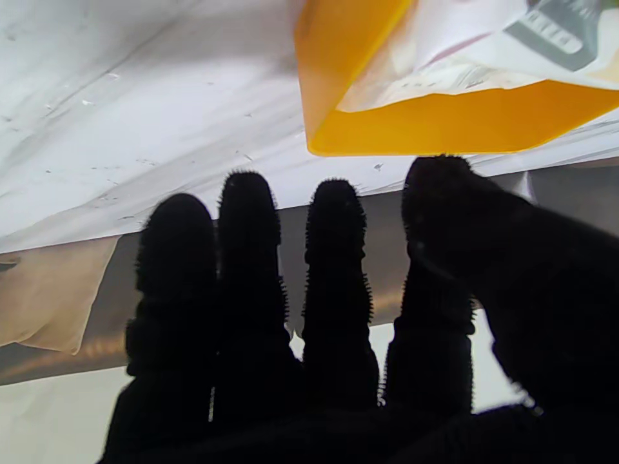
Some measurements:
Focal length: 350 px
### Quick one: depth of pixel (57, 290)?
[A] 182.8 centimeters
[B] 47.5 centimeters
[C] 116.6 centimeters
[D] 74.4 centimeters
B

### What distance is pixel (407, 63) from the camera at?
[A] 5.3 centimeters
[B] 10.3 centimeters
B

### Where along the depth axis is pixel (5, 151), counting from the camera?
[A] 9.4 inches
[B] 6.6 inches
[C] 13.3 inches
A

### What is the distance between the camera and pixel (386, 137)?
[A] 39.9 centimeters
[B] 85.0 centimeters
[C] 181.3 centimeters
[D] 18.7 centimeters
D

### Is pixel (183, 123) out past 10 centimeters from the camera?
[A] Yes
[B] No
A

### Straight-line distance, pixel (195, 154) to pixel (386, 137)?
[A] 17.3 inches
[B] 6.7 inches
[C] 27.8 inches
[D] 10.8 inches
B

